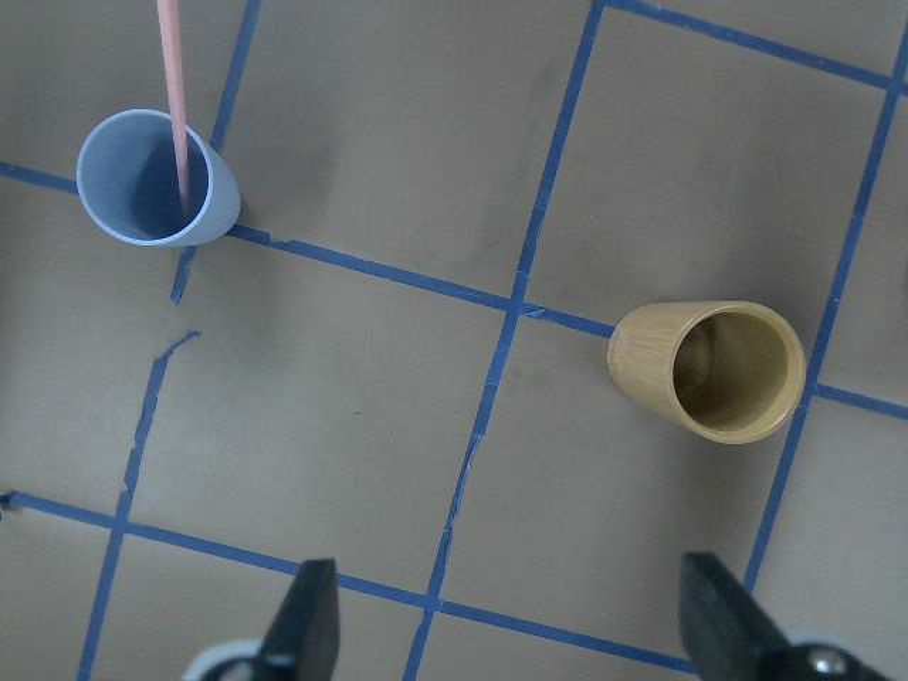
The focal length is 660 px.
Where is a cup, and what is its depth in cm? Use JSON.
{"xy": [717, 365], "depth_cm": 48.3}
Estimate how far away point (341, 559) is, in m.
0.509
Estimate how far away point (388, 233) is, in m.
0.495
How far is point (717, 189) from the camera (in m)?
0.499
